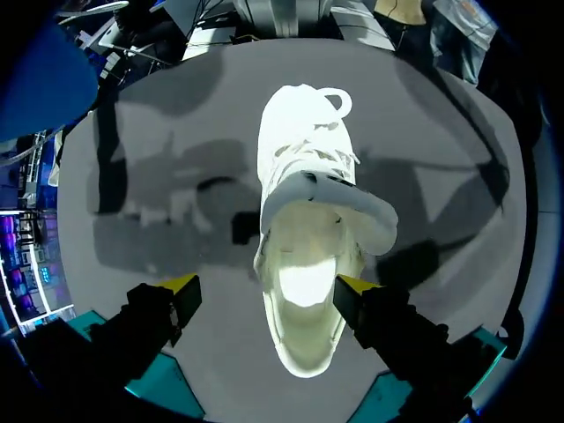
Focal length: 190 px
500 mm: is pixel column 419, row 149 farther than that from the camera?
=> No
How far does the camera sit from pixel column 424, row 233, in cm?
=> 20.3
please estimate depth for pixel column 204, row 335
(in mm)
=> 244
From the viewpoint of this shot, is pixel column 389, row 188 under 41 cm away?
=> Yes
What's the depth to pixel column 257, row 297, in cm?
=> 23.2
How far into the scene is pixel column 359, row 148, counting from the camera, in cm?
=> 21.4
